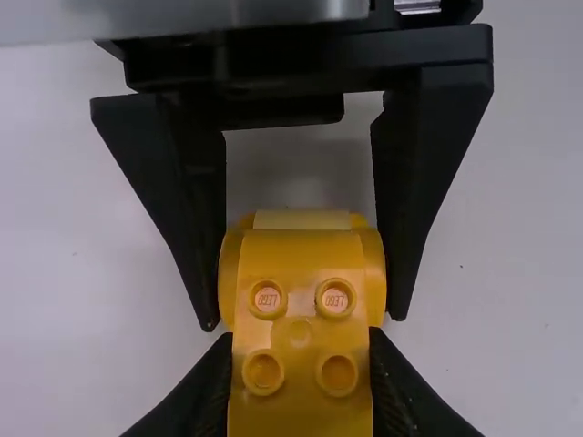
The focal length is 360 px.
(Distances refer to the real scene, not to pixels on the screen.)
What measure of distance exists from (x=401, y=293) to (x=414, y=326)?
3.2cm

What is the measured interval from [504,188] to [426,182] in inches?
3.36

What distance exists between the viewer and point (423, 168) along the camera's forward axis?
0.092 meters

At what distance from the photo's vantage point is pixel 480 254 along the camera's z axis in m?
0.146

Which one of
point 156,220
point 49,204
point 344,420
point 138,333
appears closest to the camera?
point 344,420

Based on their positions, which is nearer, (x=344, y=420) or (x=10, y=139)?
(x=344, y=420)

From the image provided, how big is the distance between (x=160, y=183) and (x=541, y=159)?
0.164m

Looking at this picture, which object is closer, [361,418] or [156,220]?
[361,418]

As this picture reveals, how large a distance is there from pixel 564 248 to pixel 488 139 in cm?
5.8

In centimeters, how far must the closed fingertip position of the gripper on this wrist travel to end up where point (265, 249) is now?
2.9

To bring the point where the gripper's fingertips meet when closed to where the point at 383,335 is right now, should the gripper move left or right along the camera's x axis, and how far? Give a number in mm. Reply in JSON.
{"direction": "right", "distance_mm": 20}

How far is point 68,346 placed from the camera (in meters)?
0.135

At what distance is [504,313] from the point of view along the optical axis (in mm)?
137

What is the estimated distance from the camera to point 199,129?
0.111m

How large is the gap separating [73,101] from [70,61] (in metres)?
0.028

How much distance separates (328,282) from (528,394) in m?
0.098

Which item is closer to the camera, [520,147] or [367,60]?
[367,60]

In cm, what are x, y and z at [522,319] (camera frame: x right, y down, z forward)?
(8.6, 3.8, 13.6)

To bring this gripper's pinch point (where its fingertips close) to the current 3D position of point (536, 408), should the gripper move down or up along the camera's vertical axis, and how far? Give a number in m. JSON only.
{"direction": "down", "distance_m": 0.032}

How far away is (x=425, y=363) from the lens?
0.131 metres

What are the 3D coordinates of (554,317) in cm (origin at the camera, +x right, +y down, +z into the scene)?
(9.9, 3.7, 13.7)

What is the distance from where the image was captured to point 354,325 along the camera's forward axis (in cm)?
8.5

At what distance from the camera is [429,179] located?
3.68 inches

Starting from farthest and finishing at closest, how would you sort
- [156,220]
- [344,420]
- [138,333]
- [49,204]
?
[49,204] > [138,333] > [156,220] > [344,420]

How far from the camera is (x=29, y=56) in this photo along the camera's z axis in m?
0.189

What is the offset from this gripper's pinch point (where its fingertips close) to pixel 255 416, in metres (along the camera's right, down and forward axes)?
(-0.010, 0.009, -0.017)

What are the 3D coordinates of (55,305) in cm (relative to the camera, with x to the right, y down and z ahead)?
(-9.7, 3.3, 14.0)
